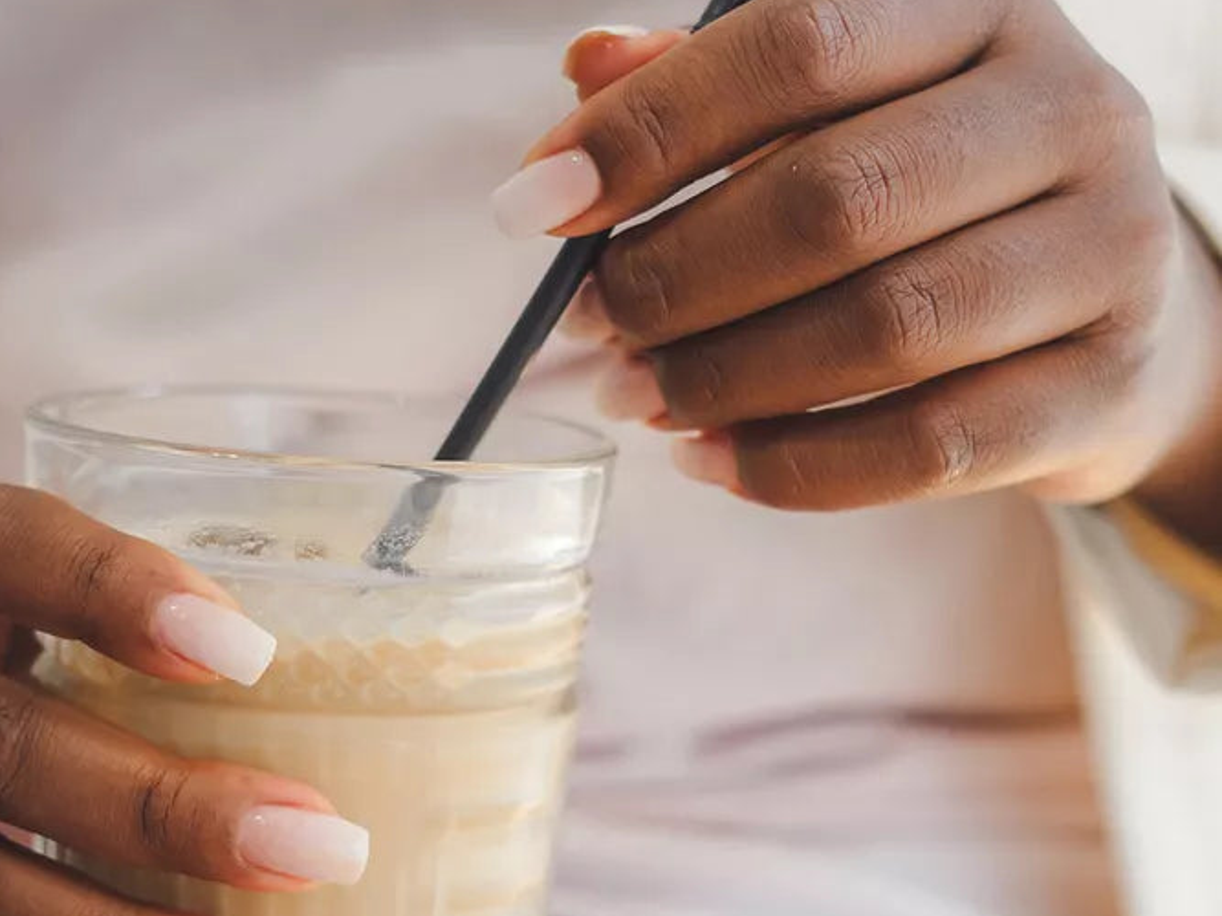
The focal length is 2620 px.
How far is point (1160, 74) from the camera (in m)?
0.480
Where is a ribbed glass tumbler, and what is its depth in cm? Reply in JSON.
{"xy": [358, 731], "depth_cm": 35.7}
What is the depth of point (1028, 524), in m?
0.492
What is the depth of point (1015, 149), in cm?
34.9
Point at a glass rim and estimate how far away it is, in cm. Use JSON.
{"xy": [120, 440], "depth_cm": 35.3}
